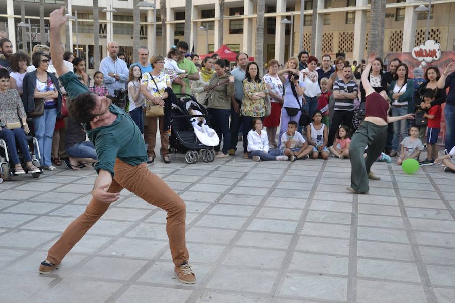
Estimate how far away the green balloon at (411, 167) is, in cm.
896.1
